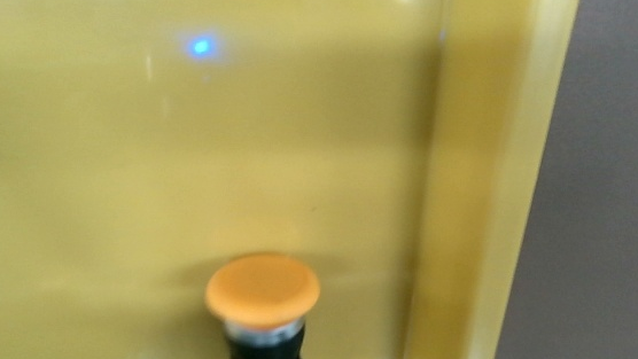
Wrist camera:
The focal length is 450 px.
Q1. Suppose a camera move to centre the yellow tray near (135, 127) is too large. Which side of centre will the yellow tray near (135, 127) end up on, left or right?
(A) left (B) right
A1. (B) right

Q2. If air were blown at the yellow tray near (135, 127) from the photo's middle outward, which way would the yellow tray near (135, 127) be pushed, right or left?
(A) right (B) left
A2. (B) left

